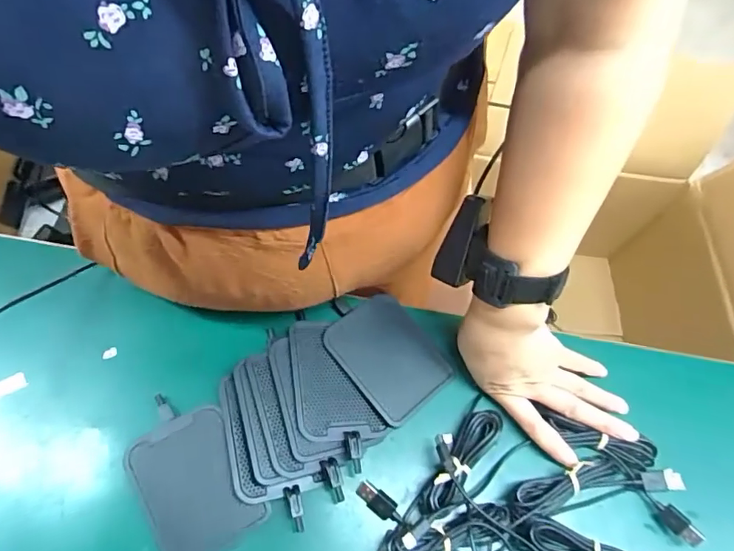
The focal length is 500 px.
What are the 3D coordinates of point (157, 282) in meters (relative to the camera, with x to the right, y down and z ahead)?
(-0.156, 0.006, 0.364)

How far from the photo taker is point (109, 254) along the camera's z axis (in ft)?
1.17

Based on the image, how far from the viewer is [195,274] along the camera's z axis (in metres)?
0.34

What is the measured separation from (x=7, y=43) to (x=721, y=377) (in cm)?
78.0

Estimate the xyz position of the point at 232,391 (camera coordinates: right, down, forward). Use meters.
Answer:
(-0.106, 0.092, 0.384)

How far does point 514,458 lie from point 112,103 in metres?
0.38

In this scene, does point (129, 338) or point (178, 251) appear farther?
point (129, 338)

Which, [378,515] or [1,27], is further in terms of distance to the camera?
[378,515]

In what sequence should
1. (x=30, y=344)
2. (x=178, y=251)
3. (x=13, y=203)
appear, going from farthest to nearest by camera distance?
(x=13, y=203), (x=30, y=344), (x=178, y=251)

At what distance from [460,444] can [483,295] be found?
0.13m

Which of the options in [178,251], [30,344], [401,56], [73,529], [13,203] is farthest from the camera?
[13,203]

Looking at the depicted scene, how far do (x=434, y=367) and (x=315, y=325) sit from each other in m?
0.11

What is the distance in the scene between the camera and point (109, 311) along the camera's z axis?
0.43m

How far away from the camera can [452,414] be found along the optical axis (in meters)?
0.41

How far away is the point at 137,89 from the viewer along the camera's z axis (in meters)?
0.15

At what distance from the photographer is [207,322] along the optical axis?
431 mm

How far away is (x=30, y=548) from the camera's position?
0.35 meters

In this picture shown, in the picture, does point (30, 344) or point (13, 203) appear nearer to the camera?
point (30, 344)

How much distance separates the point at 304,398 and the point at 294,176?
0.19 meters

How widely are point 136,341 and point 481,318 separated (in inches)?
11.53

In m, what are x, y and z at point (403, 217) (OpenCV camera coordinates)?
(0.024, -0.038, 0.332)

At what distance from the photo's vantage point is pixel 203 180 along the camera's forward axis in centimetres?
26.6

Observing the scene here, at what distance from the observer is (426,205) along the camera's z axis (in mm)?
344
